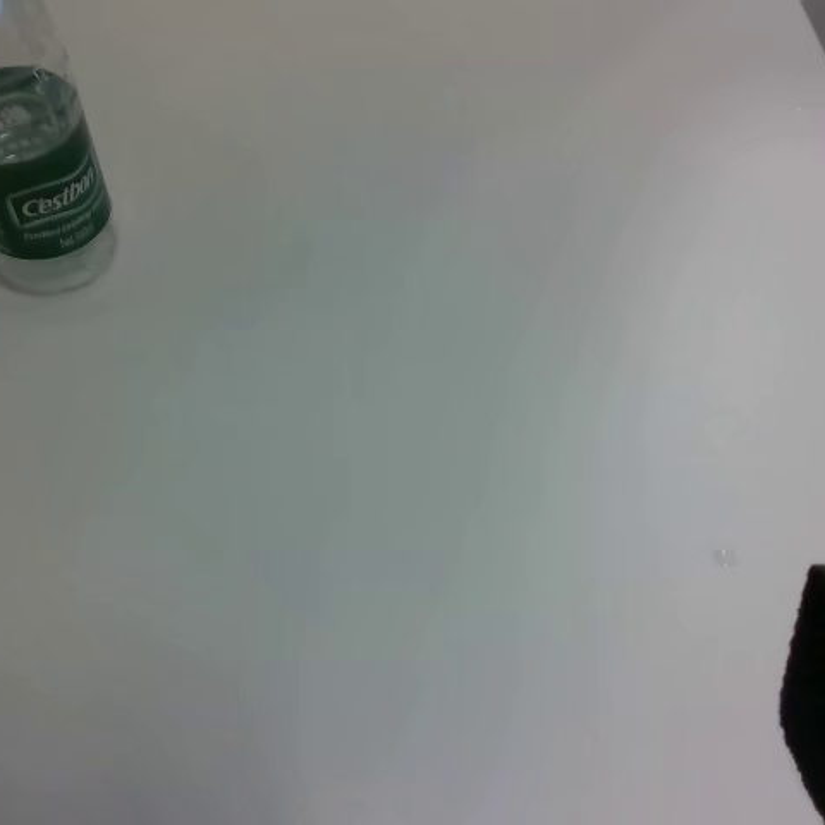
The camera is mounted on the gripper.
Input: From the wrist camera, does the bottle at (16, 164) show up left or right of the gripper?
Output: Left
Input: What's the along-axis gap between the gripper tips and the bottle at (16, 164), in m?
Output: Roughly 0.314 m
